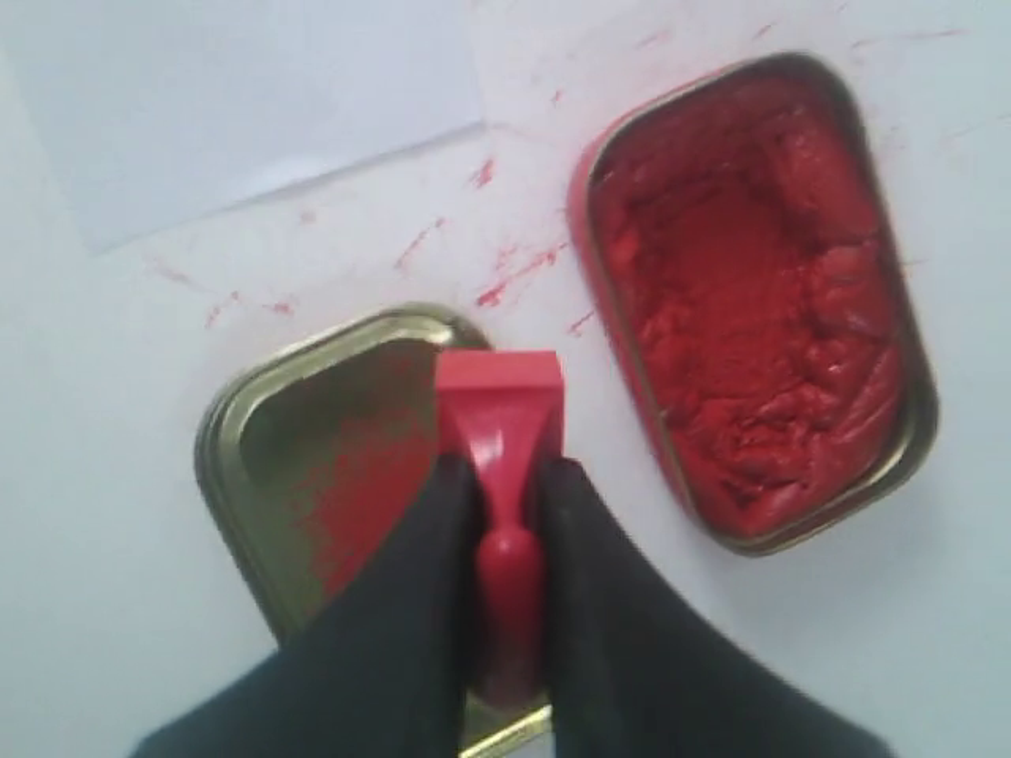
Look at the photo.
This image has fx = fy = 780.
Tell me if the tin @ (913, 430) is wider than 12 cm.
no
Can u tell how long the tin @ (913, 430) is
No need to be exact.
14 cm
